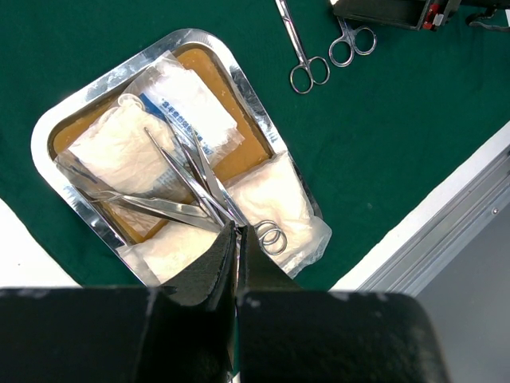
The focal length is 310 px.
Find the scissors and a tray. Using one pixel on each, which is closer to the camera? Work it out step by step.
Scissors: at (349, 33), depth ≈ 33.3 cm
Tray: at (60, 125), depth ≈ 24.7 cm
Compare the depths: 24.7 < 33.3
Closer: tray
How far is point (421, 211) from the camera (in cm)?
42.8
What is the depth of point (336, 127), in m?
0.35
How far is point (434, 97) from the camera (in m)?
0.39
